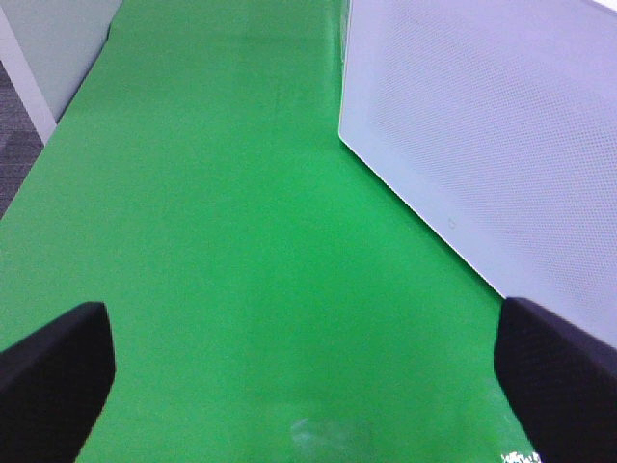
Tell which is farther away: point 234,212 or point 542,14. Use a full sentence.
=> As for point 234,212 and point 542,14, the farther away is point 234,212.
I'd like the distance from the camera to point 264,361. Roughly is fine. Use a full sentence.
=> The camera depth at point 264,361 is 38 cm.
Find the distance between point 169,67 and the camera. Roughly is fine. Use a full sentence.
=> Point 169,67 lies at roughly 66 cm from the camera.
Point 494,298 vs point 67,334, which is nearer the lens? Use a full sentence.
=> When point 494,298 and point 67,334 are compared by distance to the camera, the closer is point 67,334.
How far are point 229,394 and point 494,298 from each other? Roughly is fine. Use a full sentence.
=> The direct distance between point 229,394 and point 494,298 works out to 23 cm.
